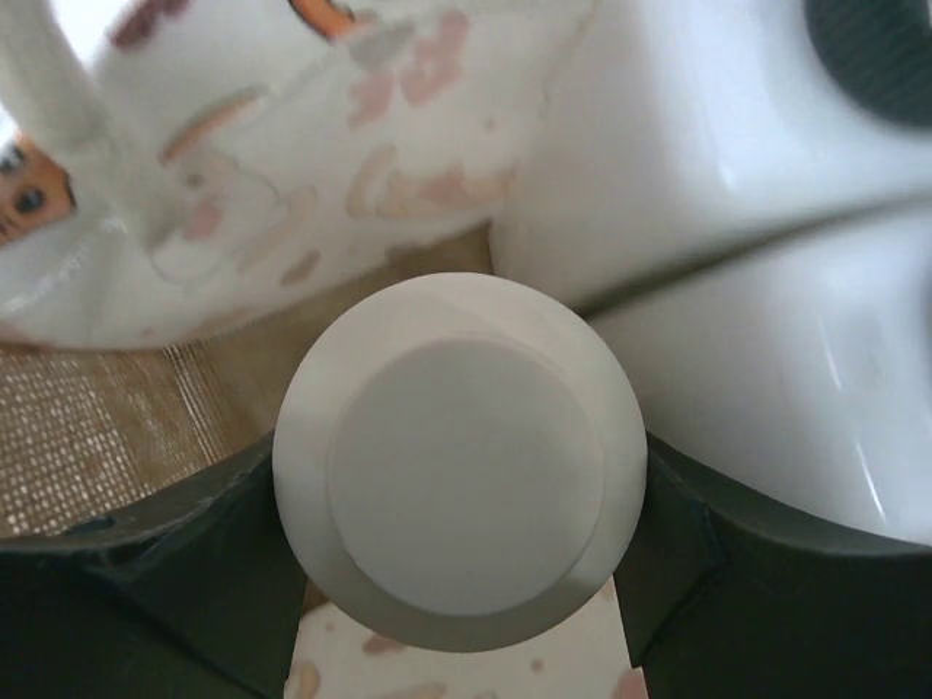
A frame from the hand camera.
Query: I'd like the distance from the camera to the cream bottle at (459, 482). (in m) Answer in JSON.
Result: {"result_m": 0.086}
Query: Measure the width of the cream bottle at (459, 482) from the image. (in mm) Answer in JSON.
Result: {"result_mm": 61}
